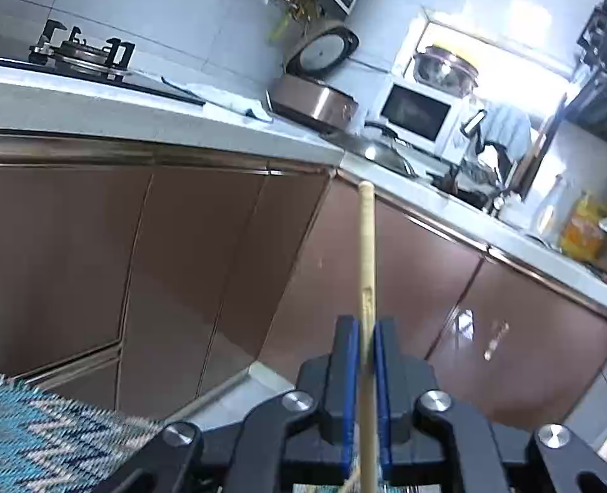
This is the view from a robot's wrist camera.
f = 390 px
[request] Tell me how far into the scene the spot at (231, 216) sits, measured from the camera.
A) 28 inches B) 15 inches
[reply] A
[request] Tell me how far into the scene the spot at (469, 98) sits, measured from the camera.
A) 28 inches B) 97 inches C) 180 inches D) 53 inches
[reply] D
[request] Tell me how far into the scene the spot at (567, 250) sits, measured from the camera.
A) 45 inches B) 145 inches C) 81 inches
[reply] A
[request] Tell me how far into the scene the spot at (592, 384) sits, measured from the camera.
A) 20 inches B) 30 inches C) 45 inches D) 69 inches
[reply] B
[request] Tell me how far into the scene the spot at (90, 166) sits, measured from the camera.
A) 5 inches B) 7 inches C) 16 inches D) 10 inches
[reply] C
